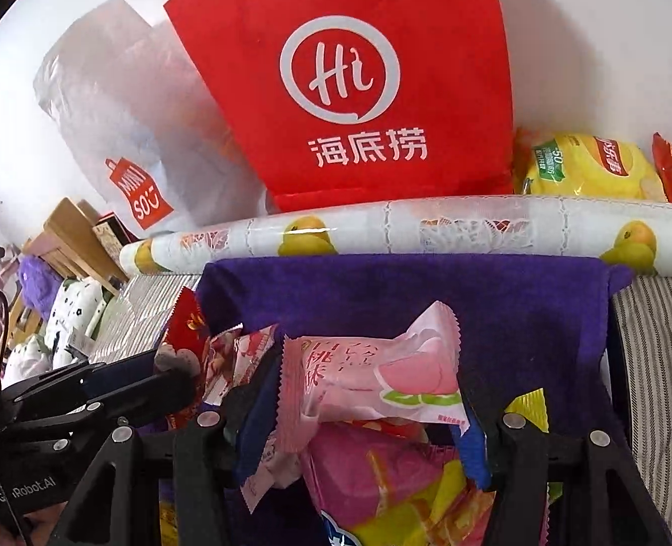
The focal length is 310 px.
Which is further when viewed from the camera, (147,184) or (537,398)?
(147,184)

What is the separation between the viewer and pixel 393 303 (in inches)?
8.85

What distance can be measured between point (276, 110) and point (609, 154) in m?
0.295

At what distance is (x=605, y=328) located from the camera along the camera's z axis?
0.125 metres

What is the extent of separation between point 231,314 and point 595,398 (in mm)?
291

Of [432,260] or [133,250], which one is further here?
[133,250]

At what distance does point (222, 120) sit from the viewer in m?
0.277

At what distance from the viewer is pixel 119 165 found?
0.865 ft

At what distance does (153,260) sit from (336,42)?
0.311 metres

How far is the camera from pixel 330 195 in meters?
0.274

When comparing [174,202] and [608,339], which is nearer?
[608,339]

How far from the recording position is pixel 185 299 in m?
0.146

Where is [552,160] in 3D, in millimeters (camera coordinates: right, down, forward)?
(180, -98, 202)

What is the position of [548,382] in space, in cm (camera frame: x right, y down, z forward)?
(12.9, 6.7, 14.8)

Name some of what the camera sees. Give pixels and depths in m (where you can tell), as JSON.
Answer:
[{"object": "red packet", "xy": [186, 325], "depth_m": 0.135}, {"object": "pink peach-print packet", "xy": [380, 375], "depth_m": 0.094}, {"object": "pink-and-yellow bag", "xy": [405, 516]}]

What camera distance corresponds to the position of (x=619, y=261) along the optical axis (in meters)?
0.142

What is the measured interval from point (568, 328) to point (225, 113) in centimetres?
30.5

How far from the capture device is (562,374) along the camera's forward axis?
146 millimetres
